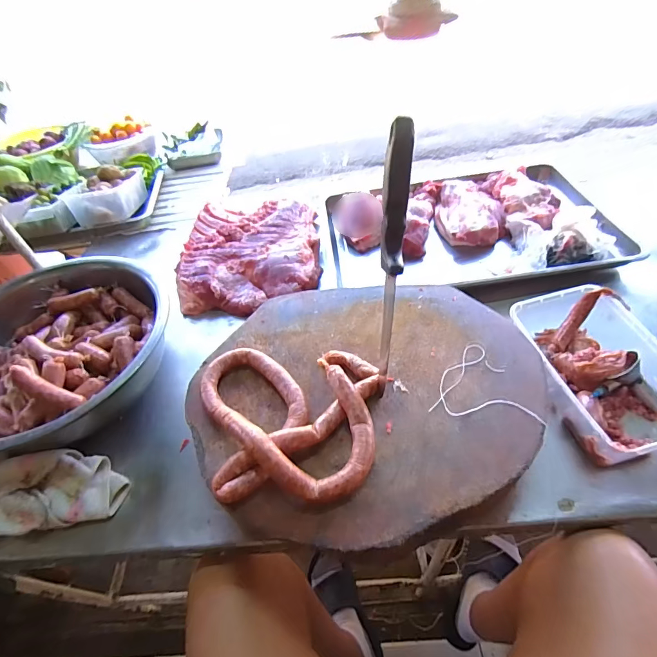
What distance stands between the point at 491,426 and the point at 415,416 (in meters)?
0.09

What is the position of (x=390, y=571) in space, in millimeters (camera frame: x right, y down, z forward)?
(169, 667, 1028)

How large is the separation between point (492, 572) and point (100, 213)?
121.9cm

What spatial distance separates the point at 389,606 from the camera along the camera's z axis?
3.185ft

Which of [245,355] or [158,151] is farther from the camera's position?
[158,151]

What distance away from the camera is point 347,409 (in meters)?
0.45

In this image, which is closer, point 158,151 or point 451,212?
point 451,212

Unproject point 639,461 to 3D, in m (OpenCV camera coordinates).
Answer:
(0.415, 0.177, 0.500)

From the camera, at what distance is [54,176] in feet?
3.55

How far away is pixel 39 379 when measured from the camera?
50.1 centimetres

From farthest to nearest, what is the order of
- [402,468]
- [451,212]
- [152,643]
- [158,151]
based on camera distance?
[158,151] → [152,643] → [451,212] → [402,468]

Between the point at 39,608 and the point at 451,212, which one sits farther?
the point at 39,608

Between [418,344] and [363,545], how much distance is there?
0.883 ft

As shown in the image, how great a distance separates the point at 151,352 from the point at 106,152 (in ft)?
3.33

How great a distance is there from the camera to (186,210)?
3.455 feet

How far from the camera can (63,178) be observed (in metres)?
1.10

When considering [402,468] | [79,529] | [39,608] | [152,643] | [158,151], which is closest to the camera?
[402,468]

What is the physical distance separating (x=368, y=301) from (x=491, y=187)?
51.1cm

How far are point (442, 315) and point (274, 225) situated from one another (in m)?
0.45

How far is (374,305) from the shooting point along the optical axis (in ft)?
1.96

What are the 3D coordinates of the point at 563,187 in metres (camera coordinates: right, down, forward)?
(0.549, -0.331, 0.877)

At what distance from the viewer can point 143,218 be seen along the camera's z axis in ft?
3.27

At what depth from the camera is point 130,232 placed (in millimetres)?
965
